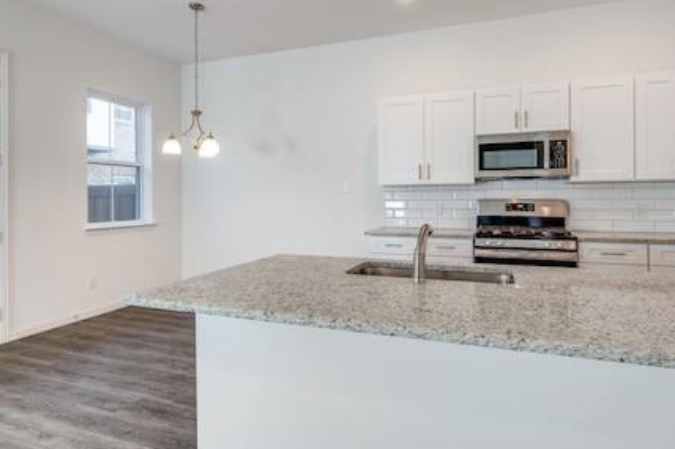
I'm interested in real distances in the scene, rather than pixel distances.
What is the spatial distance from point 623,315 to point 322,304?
865 millimetres

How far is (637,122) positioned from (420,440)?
313 centimetres

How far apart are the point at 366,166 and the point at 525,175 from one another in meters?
1.52

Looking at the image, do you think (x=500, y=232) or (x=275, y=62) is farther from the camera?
(x=275, y=62)

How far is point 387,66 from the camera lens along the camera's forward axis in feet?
14.6

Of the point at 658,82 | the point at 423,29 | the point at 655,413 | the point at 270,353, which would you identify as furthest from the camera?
the point at 423,29

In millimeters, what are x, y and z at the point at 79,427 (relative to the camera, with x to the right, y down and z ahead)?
(-1341, 1046, 2355)

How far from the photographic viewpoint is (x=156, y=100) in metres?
4.95

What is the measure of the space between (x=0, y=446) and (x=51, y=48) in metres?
3.18

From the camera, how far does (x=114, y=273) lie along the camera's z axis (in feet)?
15.0

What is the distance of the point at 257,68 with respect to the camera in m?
4.93

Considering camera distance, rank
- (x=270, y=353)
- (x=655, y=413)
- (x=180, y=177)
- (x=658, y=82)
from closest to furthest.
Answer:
(x=655, y=413) → (x=270, y=353) → (x=658, y=82) → (x=180, y=177)

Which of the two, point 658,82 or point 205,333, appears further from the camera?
point 658,82

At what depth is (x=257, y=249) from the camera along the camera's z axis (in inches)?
201

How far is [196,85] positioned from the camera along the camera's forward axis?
515 centimetres

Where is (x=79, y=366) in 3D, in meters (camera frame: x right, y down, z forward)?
(-1.80, 0.98, 3.14)

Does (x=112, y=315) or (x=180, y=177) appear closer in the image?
(x=112, y=315)

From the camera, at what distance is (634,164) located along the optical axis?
3481 mm

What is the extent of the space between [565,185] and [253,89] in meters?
3.33

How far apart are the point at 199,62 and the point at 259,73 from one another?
2.72 ft

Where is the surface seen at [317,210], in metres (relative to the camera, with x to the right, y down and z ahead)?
(-0.22, -0.16, 4.80)

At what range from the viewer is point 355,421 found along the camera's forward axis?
161 centimetres

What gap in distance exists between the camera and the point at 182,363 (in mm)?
3216
